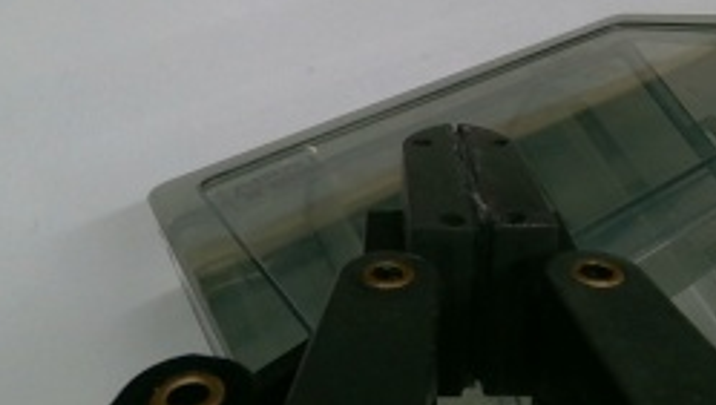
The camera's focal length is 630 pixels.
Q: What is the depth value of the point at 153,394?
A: 0.063 m
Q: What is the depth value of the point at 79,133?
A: 0.249 m
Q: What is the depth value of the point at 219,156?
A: 0.252 m
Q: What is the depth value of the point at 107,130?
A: 0.251 m
